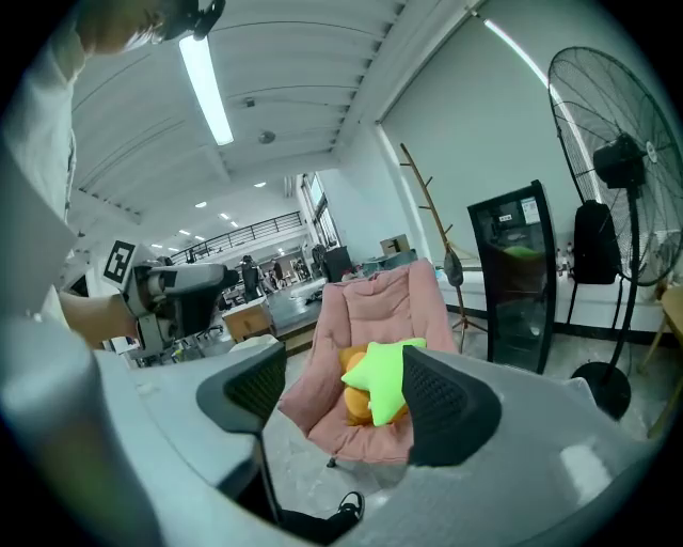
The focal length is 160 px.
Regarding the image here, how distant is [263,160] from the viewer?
2.142 meters

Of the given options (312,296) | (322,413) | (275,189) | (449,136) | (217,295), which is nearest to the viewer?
(217,295)

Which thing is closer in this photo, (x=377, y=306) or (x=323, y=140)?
(x=377, y=306)

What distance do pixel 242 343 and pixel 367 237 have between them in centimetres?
251.6

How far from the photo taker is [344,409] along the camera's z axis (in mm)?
518

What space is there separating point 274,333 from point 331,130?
124.88 inches

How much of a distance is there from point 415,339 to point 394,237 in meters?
1.684

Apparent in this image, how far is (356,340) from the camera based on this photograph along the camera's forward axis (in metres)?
0.801

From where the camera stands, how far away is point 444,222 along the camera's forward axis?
4.981 feet

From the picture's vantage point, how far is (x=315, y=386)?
0.543 metres

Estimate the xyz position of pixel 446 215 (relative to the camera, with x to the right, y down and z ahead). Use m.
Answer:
(1.091, -0.553, 1.460)

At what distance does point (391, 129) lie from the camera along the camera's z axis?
1.599m

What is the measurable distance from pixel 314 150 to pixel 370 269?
226.3 centimetres

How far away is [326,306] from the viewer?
88.0 cm

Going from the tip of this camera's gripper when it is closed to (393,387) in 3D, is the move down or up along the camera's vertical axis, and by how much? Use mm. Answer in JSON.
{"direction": "down", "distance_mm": 289}

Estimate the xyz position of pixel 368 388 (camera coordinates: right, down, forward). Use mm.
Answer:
(87, 391, 449)

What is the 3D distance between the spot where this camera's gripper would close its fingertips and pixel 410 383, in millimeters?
56

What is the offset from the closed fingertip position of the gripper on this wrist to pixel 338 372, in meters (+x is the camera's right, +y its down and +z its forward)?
(-0.007, 0.410, 0.537)

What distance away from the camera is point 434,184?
1435mm

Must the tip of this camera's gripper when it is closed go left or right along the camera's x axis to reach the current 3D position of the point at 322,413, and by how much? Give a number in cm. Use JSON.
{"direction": "left", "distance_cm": 6.6}

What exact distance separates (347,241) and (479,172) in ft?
9.165

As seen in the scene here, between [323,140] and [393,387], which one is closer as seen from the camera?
[393,387]

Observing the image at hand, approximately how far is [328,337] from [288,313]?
2.293 m

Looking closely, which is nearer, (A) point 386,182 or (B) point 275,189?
(A) point 386,182

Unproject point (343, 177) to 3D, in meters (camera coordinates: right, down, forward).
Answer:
(0.022, -1.660, 2.724)

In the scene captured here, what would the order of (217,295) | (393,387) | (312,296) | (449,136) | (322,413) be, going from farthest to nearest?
(312,296) > (449,136) > (322,413) > (393,387) > (217,295)

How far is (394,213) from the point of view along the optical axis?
6.305 feet
